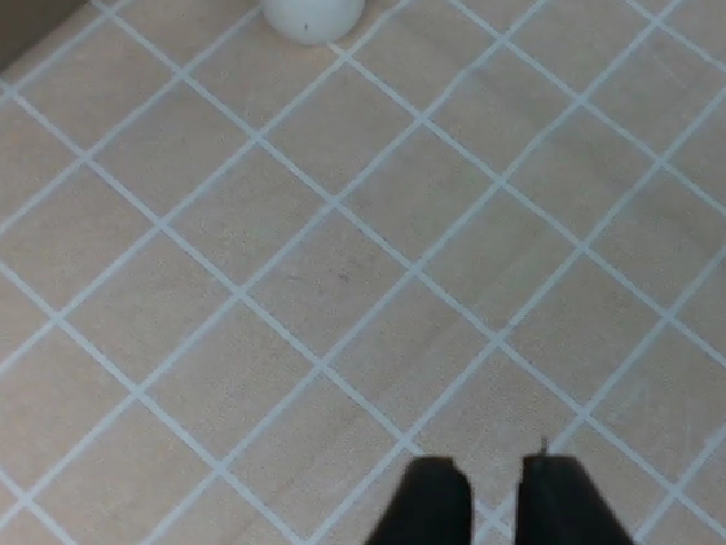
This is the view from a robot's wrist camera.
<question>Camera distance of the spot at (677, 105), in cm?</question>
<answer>43.9 cm from the camera.</answer>
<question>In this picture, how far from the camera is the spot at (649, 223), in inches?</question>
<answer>Somewhere near 16.6 in.</answer>
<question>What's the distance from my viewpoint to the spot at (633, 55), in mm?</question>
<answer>448 mm.</answer>
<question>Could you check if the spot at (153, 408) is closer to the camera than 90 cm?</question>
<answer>yep</answer>
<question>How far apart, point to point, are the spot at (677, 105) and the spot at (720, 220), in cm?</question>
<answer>Somewhere around 5.0 cm.</answer>
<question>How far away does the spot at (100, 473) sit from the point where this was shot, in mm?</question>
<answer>Approximately 390 mm.</answer>
